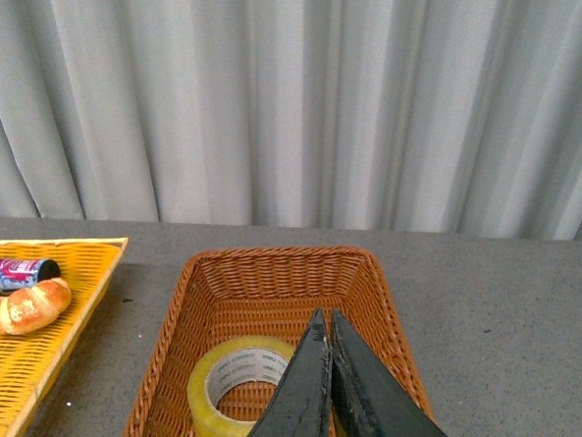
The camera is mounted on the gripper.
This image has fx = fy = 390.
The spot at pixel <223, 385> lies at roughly 36.6cm from the camera.
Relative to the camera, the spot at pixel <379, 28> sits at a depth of 55.0cm.
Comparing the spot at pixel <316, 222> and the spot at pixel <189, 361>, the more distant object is the spot at pixel <316, 222>.
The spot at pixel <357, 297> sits 47.8cm from the camera.
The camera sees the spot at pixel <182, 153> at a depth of 63.6cm.
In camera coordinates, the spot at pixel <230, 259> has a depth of 49.8cm.
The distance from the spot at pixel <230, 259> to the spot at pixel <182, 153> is 23.3cm.
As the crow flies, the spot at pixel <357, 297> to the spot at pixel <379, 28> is 36.9cm.
